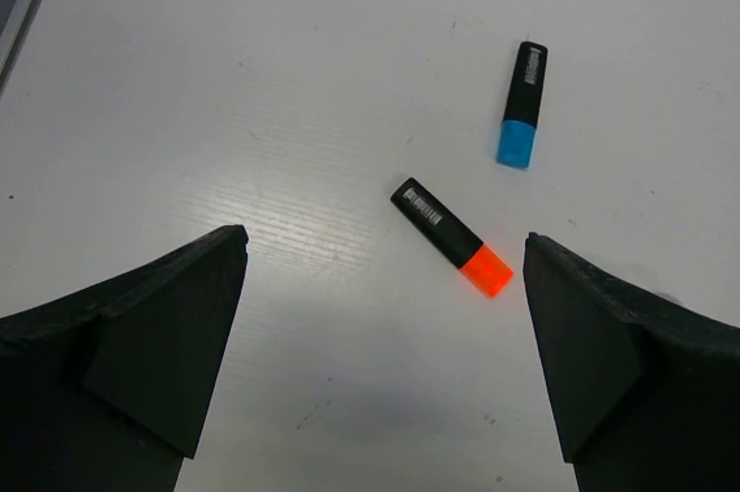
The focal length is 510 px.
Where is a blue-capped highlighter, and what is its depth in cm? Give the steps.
Location: (520, 124)
Opposite edges: (508, 101), (538, 108)
Size in the image = √((538 - 508)² + (108 - 101)²) = 31 px
Actual size ≈ 2.5 cm
Distance = focal length · actual size / size in the image = 510 · 2.5 / 31 = 41.1 cm
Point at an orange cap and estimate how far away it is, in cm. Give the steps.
Location: (485, 270)
Opposite edges: (472, 257), (503, 287)
Size in the image = √((503 - 472)² + (287 - 257)²) = 43 px
Actual size ≈ 3.1 cm
Distance = focal length · actual size / size in the image = 510 · 3.1 / 43 = 36.8 cm
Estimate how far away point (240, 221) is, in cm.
36.3
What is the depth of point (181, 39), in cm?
38.1
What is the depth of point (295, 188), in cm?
37.3
